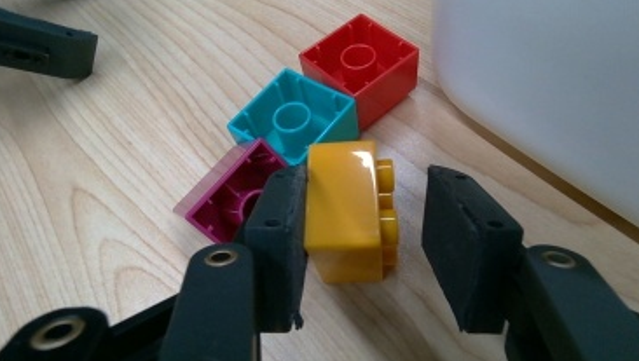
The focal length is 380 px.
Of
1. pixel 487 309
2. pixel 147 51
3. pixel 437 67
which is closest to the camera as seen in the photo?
pixel 487 309

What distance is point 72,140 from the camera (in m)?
0.172

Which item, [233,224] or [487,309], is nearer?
[487,309]

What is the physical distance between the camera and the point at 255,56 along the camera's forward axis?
0.180 m

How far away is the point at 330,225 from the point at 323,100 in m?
0.062

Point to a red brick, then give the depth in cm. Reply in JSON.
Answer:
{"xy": [360, 63], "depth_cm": 14.3}

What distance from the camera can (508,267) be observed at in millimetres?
71

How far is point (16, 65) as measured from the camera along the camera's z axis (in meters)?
0.172

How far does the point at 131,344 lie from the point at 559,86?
10.8cm

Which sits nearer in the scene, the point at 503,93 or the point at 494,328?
the point at 494,328

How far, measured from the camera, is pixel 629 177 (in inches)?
3.60

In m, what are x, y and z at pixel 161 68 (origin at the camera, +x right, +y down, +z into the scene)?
(-0.076, -0.054, 0.187)

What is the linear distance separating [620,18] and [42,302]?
0.181 meters

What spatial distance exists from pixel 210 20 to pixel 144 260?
0.130m

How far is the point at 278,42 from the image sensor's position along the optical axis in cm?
18.3

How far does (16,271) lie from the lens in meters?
0.141

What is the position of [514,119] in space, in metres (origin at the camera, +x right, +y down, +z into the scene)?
(0.059, -0.018, 0.112)

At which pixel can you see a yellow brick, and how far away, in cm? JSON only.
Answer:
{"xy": [351, 206], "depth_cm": 8.4}

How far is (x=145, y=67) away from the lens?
0.622 ft

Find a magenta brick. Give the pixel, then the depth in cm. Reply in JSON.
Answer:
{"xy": [229, 197], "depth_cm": 11.6}

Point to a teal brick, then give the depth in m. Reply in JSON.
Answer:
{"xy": [294, 119], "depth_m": 0.133}
